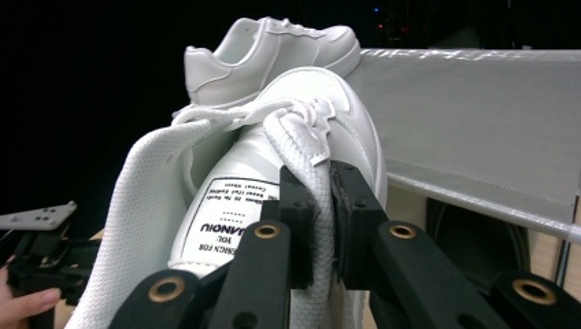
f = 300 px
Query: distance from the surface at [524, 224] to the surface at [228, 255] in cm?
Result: 19.4
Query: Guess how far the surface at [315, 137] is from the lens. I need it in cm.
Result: 10.9
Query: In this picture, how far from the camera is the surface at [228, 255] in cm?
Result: 8.7
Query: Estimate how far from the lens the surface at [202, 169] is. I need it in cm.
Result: 12.7
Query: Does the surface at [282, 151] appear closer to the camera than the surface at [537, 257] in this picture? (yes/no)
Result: yes
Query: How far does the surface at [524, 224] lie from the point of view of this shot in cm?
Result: 18.7
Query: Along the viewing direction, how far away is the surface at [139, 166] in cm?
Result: 9.2
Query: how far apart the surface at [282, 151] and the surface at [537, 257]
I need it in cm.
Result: 40.6
